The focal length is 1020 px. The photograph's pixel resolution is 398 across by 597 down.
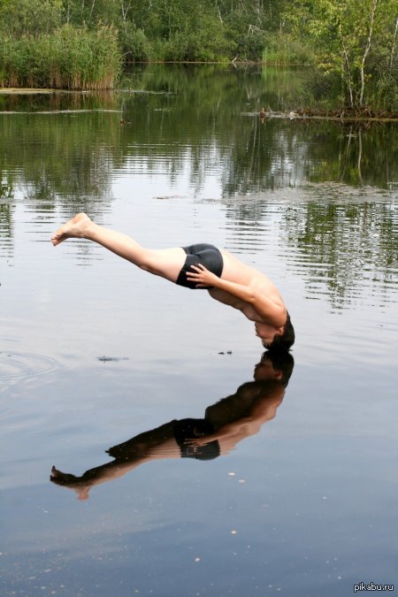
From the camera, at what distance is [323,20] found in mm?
34594

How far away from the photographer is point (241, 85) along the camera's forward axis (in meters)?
53.3

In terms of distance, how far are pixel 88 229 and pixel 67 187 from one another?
33.6ft

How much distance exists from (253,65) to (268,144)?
52048mm

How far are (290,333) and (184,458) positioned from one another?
2433mm

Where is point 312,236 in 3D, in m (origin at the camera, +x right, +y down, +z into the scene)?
(1.56, -0.85, 14.03)

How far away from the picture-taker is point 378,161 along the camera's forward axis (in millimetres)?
23922

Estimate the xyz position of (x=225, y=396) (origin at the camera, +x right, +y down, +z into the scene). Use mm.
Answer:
(199, 748, 7789)

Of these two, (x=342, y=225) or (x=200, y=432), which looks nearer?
(x=200, y=432)

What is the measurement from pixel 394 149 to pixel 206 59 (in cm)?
5558

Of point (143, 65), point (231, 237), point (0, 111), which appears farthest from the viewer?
point (143, 65)

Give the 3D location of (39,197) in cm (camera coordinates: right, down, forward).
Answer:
(-261, -165, 1673)

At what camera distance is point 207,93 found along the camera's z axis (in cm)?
4650

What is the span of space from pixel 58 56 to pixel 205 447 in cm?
3778

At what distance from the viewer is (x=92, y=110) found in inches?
1337

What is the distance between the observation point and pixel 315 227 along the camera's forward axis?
14.7 meters

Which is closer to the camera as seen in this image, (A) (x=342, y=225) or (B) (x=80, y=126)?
(A) (x=342, y=225)

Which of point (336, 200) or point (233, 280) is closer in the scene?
point (233, 280)

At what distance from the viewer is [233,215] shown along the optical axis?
1560 centimetres

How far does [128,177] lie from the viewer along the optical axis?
19.7 m

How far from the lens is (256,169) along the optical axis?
21.6 metres

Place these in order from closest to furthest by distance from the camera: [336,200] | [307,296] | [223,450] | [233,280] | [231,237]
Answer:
[223,450], [233,280], [307,296], [231,237], [336,200]

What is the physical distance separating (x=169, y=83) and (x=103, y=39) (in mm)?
11881
